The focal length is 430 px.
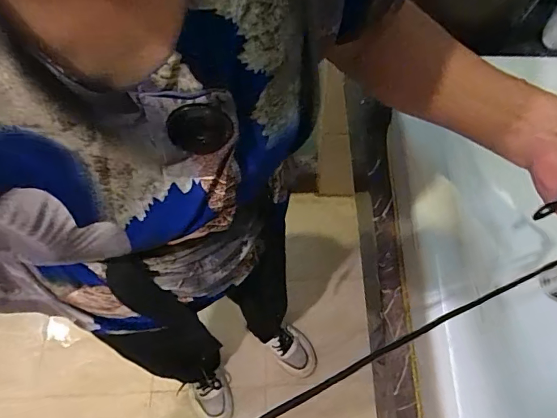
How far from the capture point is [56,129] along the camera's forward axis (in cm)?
22.5

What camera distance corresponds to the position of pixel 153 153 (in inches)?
10.72

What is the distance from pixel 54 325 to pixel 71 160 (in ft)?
3.560

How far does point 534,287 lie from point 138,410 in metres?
0.989

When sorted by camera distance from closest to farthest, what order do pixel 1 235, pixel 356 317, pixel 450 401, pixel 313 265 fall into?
pixel 1 235 → pixel 450 401 → pixel 356 317 → pixel 313 265

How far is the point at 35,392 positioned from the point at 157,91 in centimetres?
116.8

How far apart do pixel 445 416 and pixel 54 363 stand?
1.102 m

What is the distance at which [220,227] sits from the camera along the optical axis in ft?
1.108

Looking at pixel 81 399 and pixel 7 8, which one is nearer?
pixel 7 8

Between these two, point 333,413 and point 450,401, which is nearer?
point 450,401

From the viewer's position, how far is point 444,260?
1.445 ft

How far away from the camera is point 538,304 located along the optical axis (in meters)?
0.522

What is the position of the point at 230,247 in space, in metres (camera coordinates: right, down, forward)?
(-0.044, 0.039, 0.415)

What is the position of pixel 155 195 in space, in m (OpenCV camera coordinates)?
(-0.080, -0.007, 0.295)

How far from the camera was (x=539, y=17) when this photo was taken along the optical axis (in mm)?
727

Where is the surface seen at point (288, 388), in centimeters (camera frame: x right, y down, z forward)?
(2.9, 47.3, 106.8)

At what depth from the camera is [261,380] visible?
1094mm

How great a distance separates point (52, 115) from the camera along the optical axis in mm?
219

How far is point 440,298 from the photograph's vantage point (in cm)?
41.9

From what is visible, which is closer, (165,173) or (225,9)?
(225,9)

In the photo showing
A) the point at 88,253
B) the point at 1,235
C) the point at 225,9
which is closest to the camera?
the point at 225,9

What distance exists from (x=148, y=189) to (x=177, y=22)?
10.6cm

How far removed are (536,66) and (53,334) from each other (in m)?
1.220
